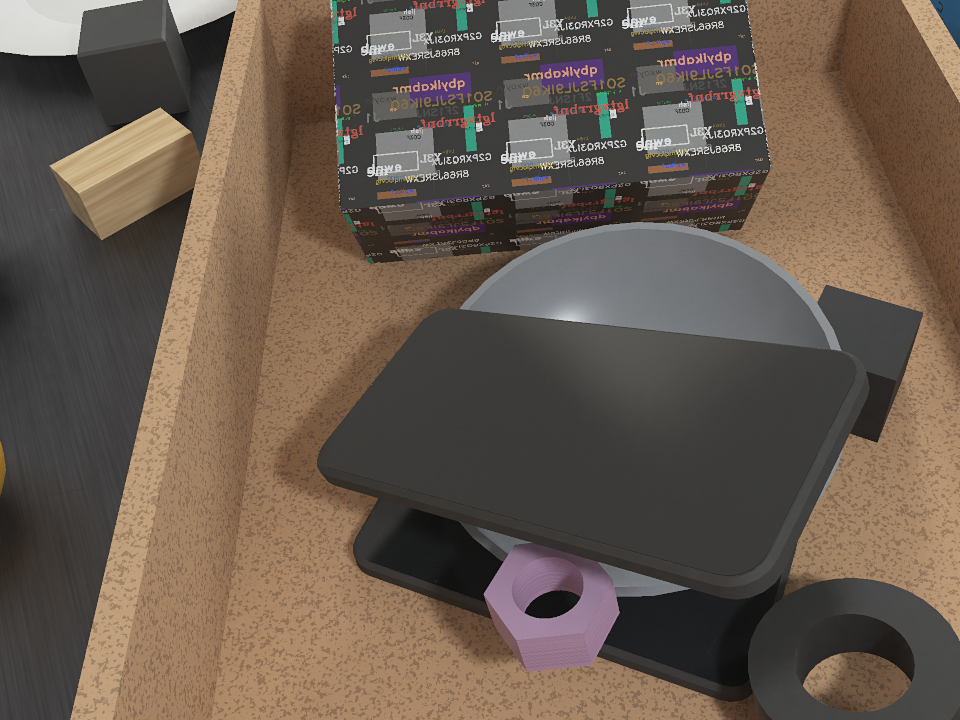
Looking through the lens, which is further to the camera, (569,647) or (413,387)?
(413,387)

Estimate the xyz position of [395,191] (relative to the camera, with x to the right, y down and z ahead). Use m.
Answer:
(-0.033, -0.065, 0.408)

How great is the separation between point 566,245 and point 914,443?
0.474 ft

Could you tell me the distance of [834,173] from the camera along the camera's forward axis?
0.48m

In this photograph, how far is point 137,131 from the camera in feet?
1.68

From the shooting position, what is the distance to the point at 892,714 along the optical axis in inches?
11.07

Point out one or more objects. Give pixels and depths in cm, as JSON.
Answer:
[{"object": "block", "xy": [134, 60], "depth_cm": 54.1}, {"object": "box", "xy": [541, 120], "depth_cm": 41.0}]

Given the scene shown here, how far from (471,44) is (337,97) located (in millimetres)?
57

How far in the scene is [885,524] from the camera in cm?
36.0

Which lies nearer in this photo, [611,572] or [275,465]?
[611,572]

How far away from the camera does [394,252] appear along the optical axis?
18.08 inches

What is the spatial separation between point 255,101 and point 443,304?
12.4 cm

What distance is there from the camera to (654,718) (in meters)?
0.32

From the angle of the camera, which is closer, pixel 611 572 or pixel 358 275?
pixel 611 572

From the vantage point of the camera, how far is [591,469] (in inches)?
11.20

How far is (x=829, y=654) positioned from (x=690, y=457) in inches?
3.72

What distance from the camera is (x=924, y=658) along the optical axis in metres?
0.29

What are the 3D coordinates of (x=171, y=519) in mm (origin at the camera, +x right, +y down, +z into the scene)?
(-93, 48, 317)
